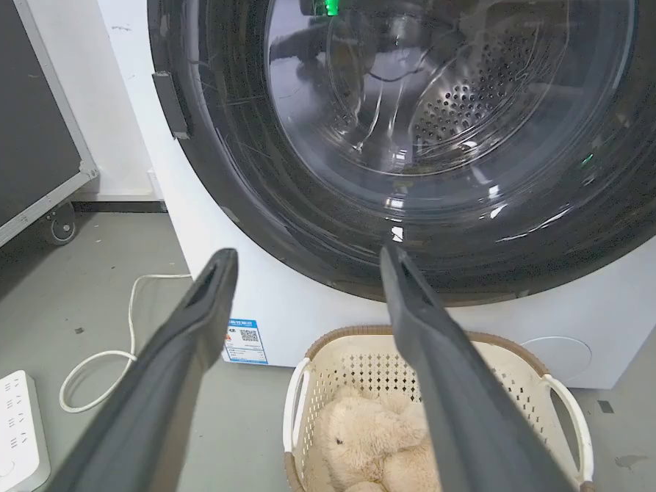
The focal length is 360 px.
* **measured depth of pixel (200, 471) (metres):** 0.503
* **front-most of pixel (222, 3), pixel (121, 103):** pixel (222, 3)
* **farther from camera (pixel (40, 244) vs pixel (180, 58)):** pixel (40, 244)
